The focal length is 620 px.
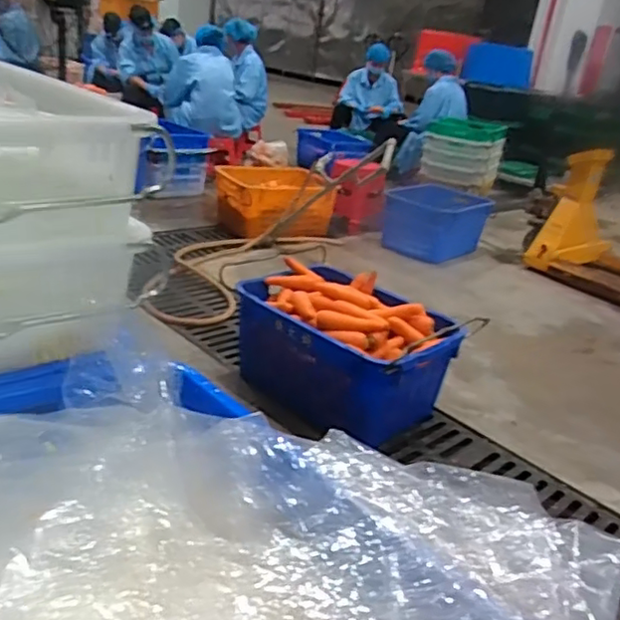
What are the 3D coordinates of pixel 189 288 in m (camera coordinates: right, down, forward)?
(-0.454, -0.082, 2.336)

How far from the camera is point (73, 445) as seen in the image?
23.15 inches

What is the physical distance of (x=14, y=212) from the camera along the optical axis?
67.2 centimetres

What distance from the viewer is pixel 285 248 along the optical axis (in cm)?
283.1

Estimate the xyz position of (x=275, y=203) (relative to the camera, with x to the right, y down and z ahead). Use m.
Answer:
(-0.156, -0.477, 2.784)

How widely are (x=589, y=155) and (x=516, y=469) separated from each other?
5.184 feet

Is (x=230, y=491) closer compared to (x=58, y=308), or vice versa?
(x=230, y=491)

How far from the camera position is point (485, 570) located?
525mm

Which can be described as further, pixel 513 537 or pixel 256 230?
pixel 256 230

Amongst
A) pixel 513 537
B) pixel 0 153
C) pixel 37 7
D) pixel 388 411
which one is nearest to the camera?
pixel 513 537

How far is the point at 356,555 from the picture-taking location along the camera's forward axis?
1.828ft

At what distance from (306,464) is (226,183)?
2425 mm

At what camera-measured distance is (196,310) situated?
7.185 ft

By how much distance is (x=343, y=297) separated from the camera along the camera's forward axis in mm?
1746

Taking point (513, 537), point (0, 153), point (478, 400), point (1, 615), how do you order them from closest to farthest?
point (1, 615) < point (513, 537) < point (0, 153) < point (478, 400)

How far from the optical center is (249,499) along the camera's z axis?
1.906ft

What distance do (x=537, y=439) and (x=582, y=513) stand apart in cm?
25.1

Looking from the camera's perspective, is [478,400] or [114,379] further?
[478,400]

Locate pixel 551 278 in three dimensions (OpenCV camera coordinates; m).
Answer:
(1.060, -0.140, 2.748)

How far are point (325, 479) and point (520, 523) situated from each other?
0.595 feet

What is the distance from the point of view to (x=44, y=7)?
8.144 feet

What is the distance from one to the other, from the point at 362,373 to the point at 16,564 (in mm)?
1094

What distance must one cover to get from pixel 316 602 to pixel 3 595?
0.787 feet
